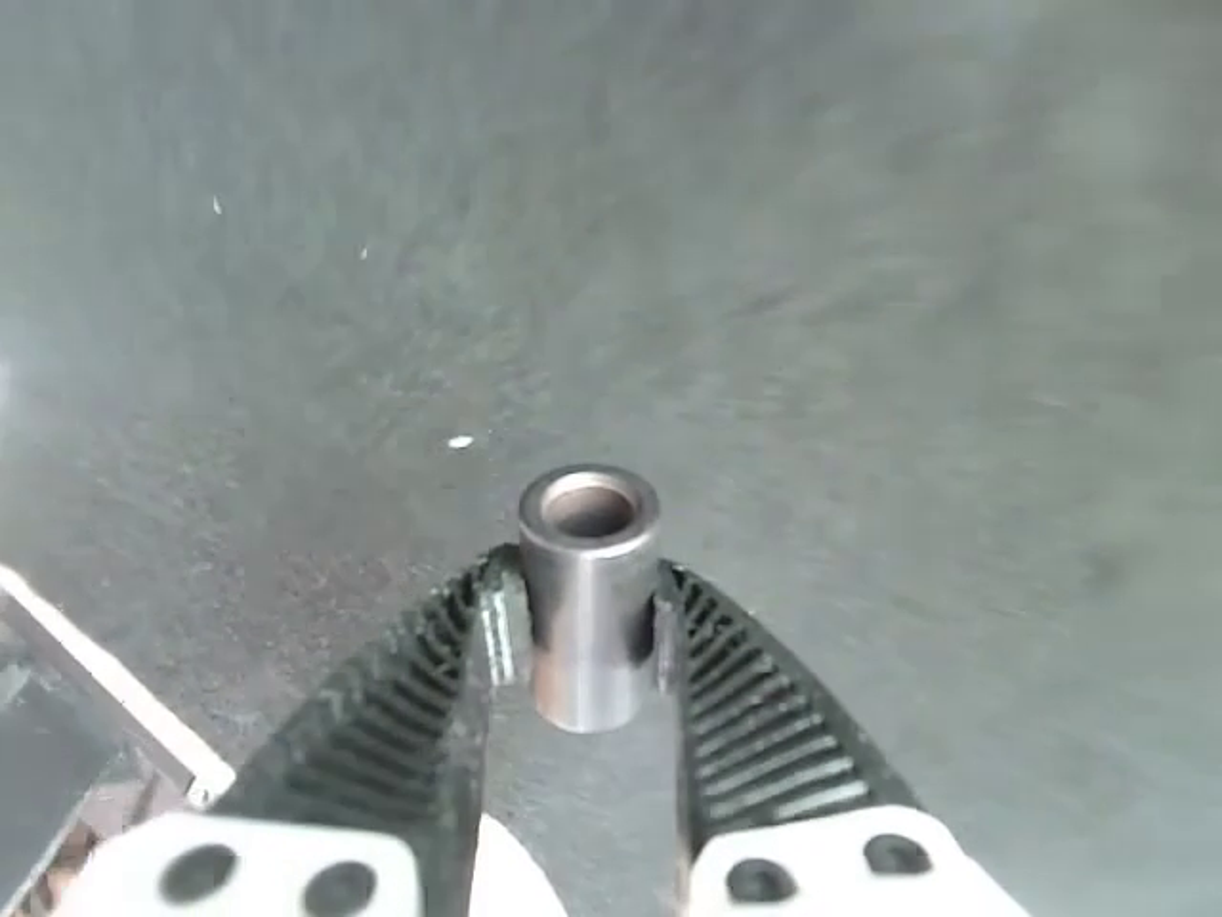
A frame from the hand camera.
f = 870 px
the dark sleeve at pixel (590, 610) z distance from camera: 11.8 cm
the dark sleeve at pixel (590, 610) span across: 1.7 cm
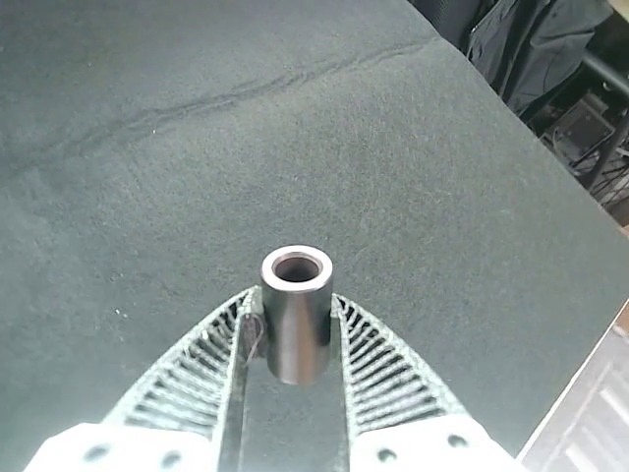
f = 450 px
the sleeve at pixel (296, 329) z distance from camera: 12.1 cm
the sleeve at pixel (296, 329) span across: 1.8 cm
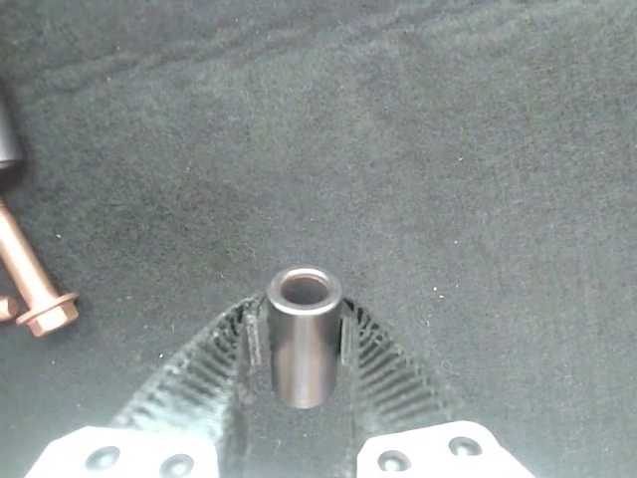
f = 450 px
the upright sleeve at pixel (302, 345) z distance from camera: 11.6 cm
the upright sleeve at pixel (302, 345) span across: 1.9 cm
